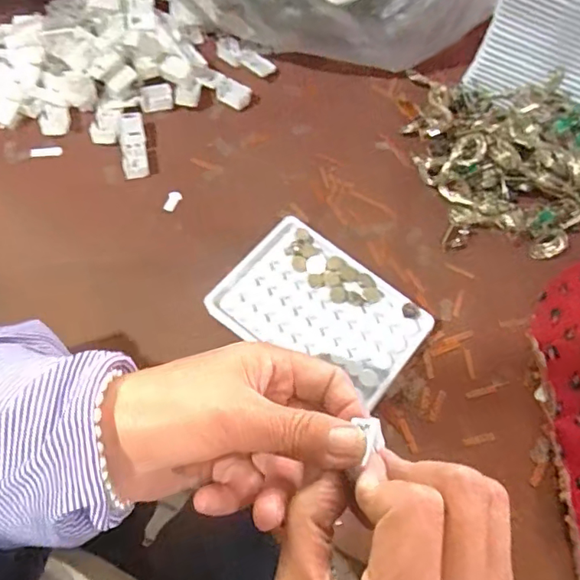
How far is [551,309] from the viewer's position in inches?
14.59

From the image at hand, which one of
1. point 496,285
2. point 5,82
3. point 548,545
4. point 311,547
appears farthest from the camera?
point 5,82

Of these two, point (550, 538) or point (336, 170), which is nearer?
point (550, 538)

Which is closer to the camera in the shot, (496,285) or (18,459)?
(18,459)

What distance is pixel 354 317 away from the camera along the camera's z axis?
354 mm

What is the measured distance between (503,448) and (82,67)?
0.428m

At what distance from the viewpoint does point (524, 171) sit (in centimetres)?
38.9

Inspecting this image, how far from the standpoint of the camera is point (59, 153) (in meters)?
0.420

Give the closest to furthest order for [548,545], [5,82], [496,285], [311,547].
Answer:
[311,547]
[548,545]
[496,285]
[5,82]

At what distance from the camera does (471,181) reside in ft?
1.333

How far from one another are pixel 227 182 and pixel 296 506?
27.3 centimetres

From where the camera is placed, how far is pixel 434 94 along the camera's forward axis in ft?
1.376

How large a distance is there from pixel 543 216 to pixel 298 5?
0.823 feet

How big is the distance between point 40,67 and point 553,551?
1.691 feet

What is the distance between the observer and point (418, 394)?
34.8 centimetres

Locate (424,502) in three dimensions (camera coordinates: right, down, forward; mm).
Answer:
(47, 74, 179)

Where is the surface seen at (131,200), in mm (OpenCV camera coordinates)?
(-124, -69, 402)

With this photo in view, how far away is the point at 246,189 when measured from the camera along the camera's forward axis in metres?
0.412

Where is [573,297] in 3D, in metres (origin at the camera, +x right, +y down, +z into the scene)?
(0.206, 0.005, 0.374)

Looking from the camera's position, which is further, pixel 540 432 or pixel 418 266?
pixel 418 266

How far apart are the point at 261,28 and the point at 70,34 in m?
0.160

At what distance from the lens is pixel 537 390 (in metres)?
0.351

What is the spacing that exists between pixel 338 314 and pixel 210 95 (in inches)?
9.06
